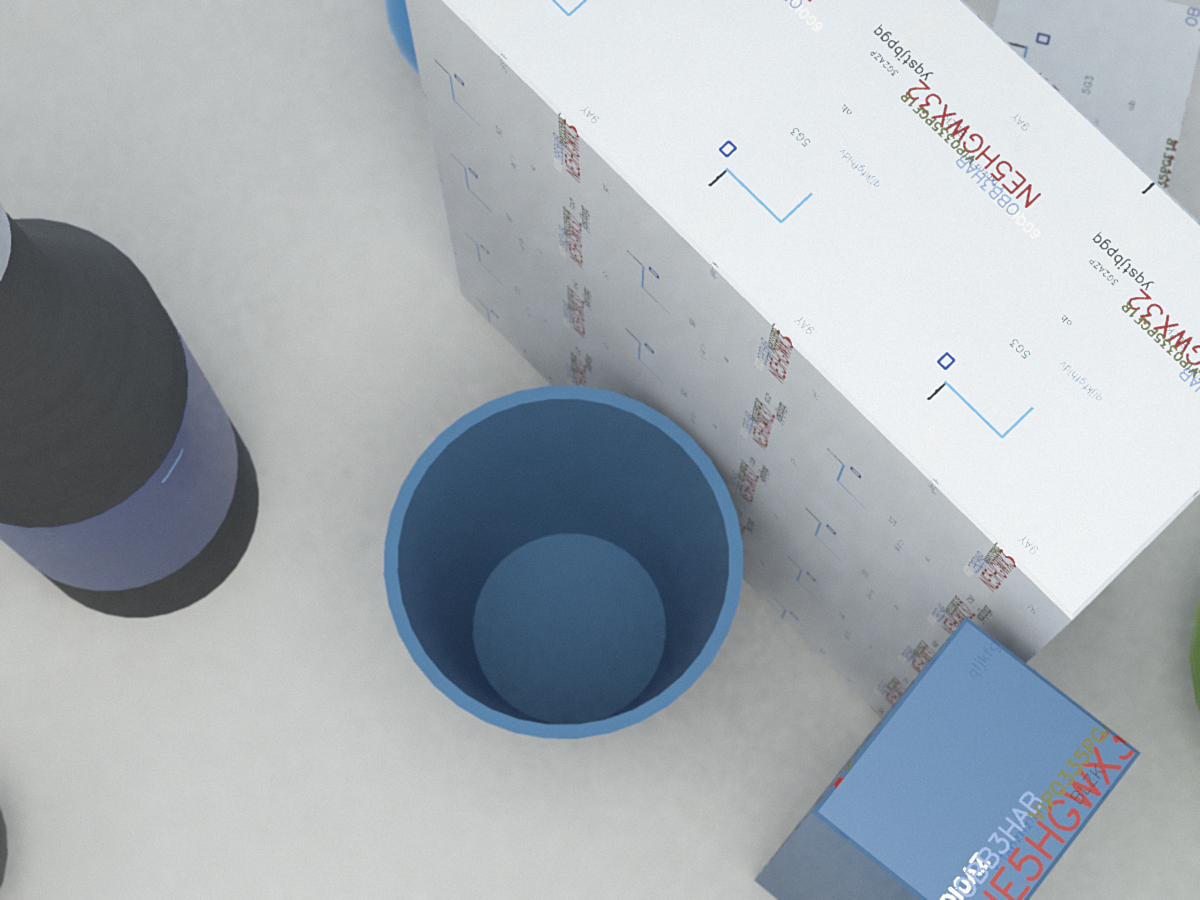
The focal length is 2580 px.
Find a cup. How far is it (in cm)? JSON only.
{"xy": [563, 562], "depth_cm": 64.8}
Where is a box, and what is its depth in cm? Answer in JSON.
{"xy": [956, 788], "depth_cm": 45.5}
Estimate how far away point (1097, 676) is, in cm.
64.5
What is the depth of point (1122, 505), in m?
0.437
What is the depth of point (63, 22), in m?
0.686
